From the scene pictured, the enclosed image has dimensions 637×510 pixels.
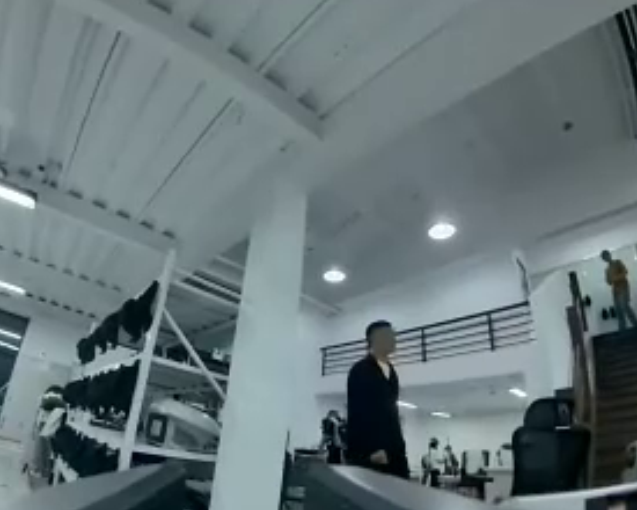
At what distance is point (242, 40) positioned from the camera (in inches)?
68.04

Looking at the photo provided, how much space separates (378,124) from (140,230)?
2.50 m

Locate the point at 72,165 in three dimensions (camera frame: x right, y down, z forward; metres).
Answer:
(-2.015, -0.814, 2.454)

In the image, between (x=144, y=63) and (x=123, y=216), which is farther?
(x=123, y=216)

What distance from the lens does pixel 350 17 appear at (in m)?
1.63

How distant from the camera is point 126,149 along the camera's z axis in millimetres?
2364

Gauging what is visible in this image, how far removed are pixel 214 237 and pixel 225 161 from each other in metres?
0.70

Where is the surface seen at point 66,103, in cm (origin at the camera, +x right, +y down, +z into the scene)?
(-168.5, -112.0, 195.0)

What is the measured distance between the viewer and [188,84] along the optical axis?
1.96 m

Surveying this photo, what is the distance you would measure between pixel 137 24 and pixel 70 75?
0.80 metres

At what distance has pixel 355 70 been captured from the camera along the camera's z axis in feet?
6.25

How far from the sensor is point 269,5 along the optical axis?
5.159 ft

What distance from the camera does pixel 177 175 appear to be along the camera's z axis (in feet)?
8.65

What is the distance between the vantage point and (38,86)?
1796mm

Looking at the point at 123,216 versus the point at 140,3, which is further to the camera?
the point at 123,216

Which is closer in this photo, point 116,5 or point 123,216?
point 116,5

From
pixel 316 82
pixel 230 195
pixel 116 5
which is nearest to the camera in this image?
pixel 116 5

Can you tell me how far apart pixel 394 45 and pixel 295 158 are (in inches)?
35.60

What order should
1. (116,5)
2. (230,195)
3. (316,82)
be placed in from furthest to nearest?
(230,195) → (316,82) → (116,5)

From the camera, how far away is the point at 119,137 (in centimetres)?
227.2

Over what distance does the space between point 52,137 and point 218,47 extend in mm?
1594

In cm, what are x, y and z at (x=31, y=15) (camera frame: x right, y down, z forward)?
(-153.4, -145.4, 138.6)

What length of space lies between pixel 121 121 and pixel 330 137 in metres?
1.45
